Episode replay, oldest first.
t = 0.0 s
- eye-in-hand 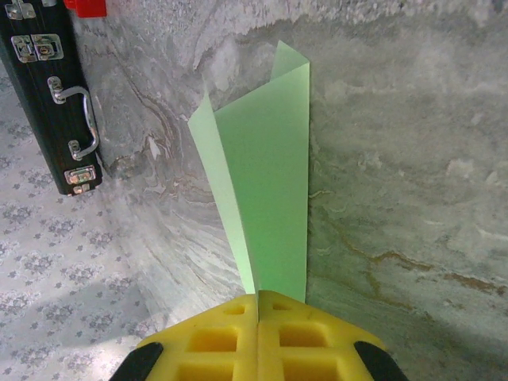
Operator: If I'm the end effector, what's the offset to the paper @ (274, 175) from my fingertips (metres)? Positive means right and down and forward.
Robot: [0.006, -0.029, 0.036]
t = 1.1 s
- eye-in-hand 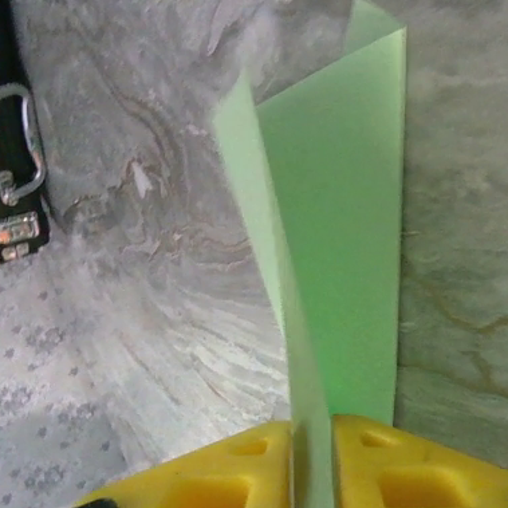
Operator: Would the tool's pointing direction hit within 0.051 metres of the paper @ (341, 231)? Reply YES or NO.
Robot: YES
